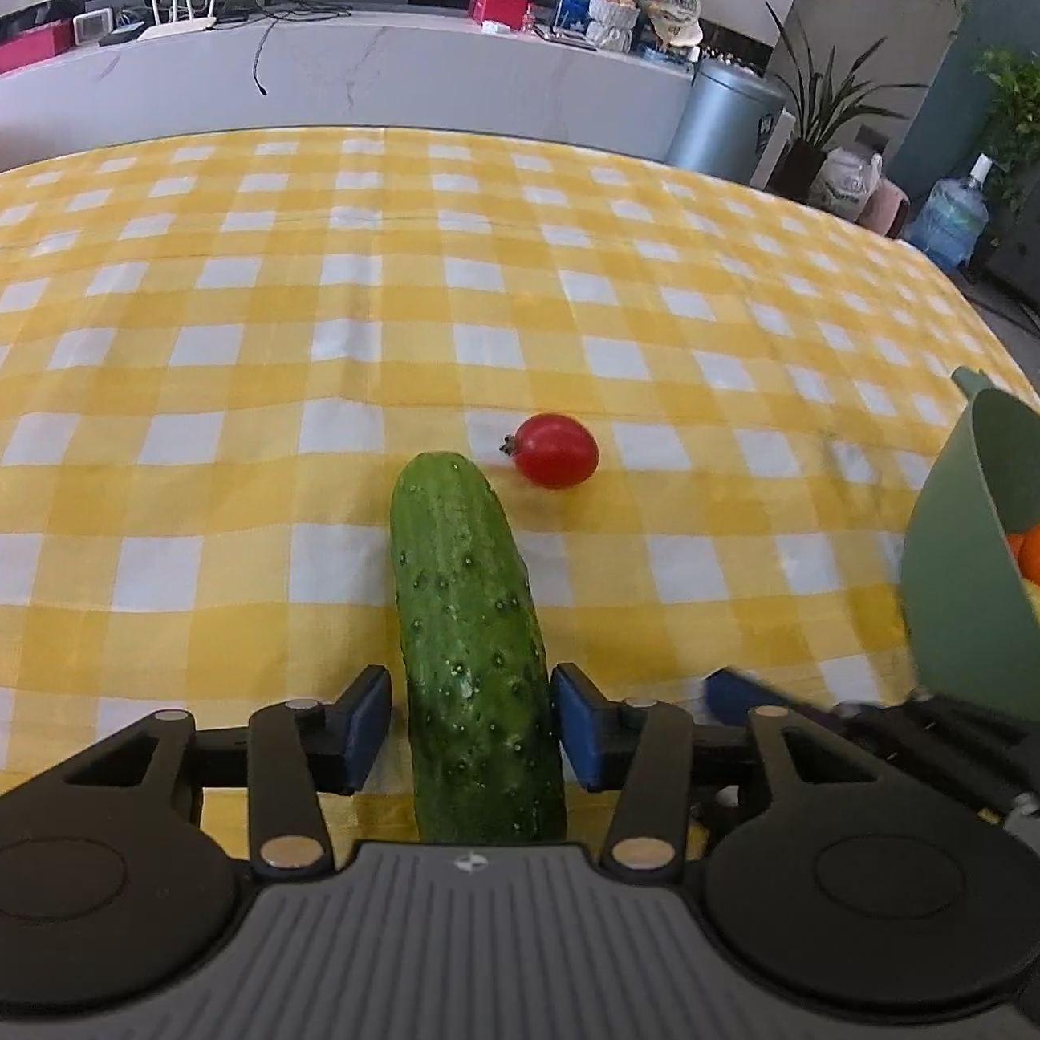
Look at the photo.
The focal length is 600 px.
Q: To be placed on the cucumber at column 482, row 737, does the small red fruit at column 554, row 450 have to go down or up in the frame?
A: down
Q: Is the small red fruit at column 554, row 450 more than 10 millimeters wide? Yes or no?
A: yes
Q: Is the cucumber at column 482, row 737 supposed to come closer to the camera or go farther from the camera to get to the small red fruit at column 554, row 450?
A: farther
